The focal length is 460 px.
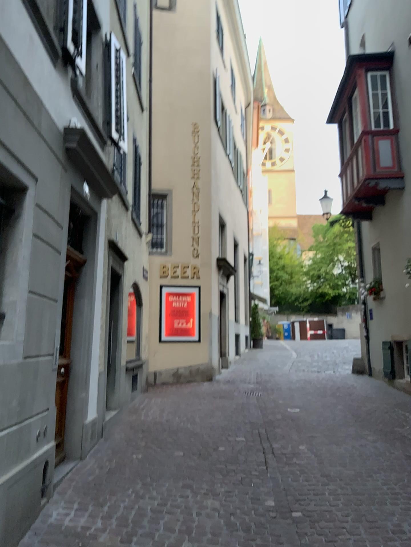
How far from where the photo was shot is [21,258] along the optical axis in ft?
9.59

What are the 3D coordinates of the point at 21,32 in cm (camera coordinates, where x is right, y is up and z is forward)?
(-114, 148, 285)

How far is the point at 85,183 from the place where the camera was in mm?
4395

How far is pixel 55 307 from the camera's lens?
371cm

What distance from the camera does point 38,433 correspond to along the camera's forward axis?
11.0 feet

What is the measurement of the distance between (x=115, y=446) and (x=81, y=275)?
1.84 meters

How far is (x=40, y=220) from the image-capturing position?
3271mm

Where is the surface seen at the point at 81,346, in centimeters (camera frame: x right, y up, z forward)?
(-128, -76, 470)

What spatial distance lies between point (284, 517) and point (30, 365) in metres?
2.21

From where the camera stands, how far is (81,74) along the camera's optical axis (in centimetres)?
415

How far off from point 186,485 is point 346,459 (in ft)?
5.88

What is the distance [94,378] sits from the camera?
4930 millimetres

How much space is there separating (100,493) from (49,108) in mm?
3039

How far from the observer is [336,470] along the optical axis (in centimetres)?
448

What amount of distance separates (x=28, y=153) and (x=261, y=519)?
3088 millimetres

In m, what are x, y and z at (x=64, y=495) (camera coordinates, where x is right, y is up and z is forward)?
(-1.13, -1.78, 3.65)

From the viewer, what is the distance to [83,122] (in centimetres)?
430
